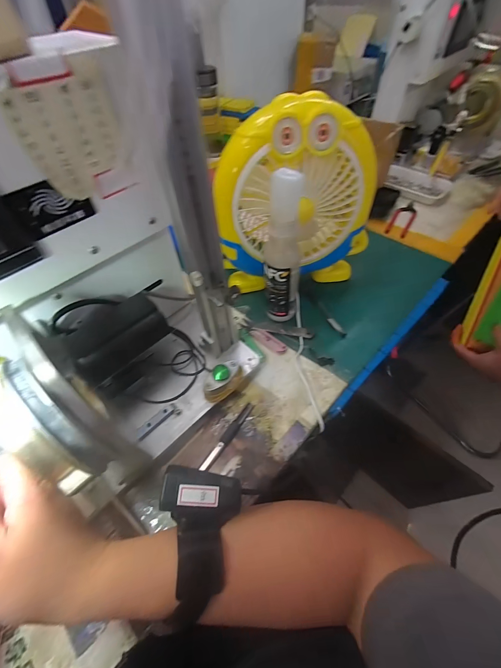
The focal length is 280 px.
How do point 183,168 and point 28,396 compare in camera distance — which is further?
point 183,168

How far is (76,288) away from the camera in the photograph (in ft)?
1.095

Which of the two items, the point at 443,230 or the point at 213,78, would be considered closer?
the point at 443,230

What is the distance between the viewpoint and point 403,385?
3.738 feet

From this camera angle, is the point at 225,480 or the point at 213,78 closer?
the point at 225,480

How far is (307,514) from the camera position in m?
0.251

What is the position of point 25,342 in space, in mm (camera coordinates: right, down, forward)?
(-170, 6, 209)

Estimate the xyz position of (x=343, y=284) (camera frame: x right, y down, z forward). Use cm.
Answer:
(17.5, -9.3, 52.0)

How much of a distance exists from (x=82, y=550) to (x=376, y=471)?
0.868 metres

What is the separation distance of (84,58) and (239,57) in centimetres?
105.7

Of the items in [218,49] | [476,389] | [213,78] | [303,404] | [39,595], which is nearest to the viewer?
[39,595]

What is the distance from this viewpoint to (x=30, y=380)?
19.7cm

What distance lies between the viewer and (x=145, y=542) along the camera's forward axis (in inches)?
8.84

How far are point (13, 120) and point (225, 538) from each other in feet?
1.154

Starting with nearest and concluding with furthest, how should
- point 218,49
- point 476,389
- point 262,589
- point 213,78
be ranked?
1. point 262,589
2. point 213,78
3. point 218,49
4. point 476,389

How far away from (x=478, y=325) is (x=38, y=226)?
2.482ft

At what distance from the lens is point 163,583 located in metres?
0.209

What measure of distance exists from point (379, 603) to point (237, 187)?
0.456 m

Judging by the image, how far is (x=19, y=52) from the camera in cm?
18.5

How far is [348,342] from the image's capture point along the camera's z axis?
1.423 feet

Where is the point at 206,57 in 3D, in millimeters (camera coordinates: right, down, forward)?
(-139, -868, 868)

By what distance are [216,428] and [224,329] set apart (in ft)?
0.444

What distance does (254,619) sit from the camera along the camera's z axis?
21.6cm
